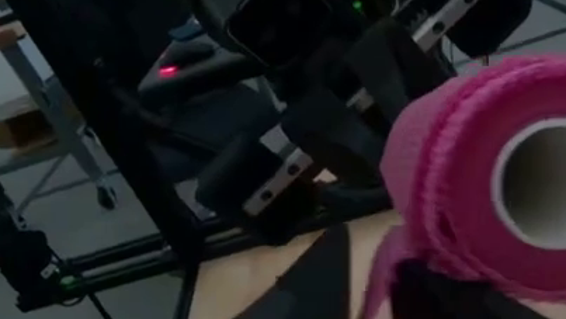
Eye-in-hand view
For this image, determine the depth of point (280, 283). Measure in centimeters.
=> 7.6
Farther one, point (79, 208) or point (510, 301)?
=> point (79, 208)
Please tell me the depth of point (172, 82) as seen from the camera. Measure in centimeters.
=> 97.0
What's the spatial distance between point (280, 283) and point (551, 111)? Measure in centimeters.
=> 5.2
Distance of point (551, 111) from the lens? Measure in centimeters.
=> 7.0
Less than 14 cm from the camera: is that where point (291, 170) is? (Y/N)
=> N
how far is it point (51, 9) to point (291, 170)
Measure in centimeters.
=> 35.2
Determine the distance from point (79, 208) to point (172, 82). Measure in centimeters.
=> 212.3
